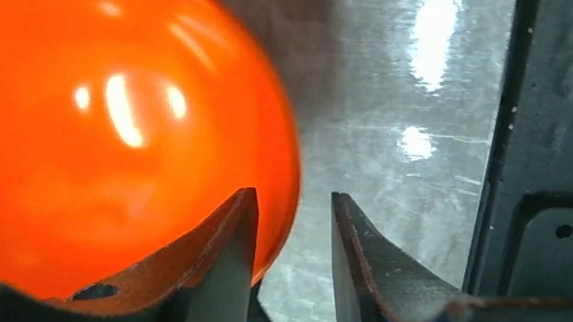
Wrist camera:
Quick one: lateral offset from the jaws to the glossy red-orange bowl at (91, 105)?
Approximately 7.0 centimeters left.

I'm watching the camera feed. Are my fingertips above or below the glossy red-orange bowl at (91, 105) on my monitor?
In the shot, the fingertips are below the glossy red-orange bowl at (91, 105).

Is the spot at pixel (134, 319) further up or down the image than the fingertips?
The spot at pixel (134, 319) is further down in the image.

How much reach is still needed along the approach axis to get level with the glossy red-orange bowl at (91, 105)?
That'd be 3.5 centimeters.

